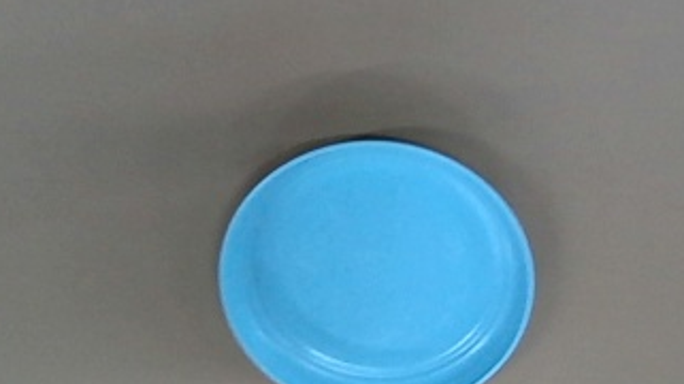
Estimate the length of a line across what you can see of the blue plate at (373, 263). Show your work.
True size ≈ 19.7 cm
Opposite edges: (220, 278), (533, 278)
Size in the image = 533 − 220 = 313 px
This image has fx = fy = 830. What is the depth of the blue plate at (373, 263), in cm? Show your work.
Depth = focal length × true size ÷ size in the image = 830 × 19.7 ÷ 313 = 52.2 cm
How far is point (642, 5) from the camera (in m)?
0.47
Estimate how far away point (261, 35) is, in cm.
49.4
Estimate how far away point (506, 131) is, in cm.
50.5
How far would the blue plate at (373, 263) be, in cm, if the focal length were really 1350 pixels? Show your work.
Depth = focal length × true size ÷ size in the image = 1350 × 19.7 ÷ 313 = 85.0 cm
